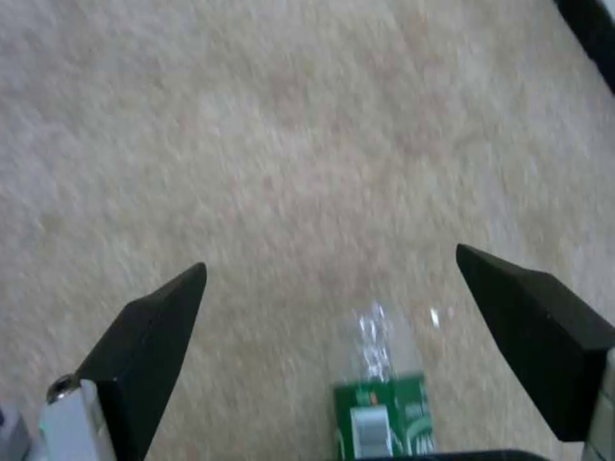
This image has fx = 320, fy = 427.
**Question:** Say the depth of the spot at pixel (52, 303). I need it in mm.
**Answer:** I'd estimate 193 mm.

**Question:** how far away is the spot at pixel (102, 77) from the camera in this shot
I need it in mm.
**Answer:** The camera is 256 mm from the spot at pixel (102, 77).

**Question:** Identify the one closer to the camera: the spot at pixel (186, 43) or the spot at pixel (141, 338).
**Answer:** The spot at pixel (141, 338), it seems.

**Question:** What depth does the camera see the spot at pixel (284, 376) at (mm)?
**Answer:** The spot at pixel (284, 376) sits about 220 mm away.

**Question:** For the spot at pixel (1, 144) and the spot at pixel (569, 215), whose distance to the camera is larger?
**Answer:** The spot at pixel (569, 215), by depth.

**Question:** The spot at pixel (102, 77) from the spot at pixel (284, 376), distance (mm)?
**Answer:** I'd say 232 mm.

